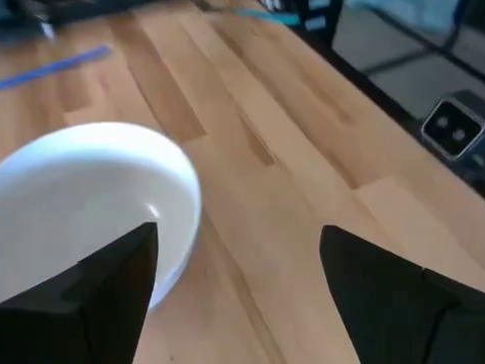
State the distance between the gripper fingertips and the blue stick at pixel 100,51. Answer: 0.437 m in a straight line.
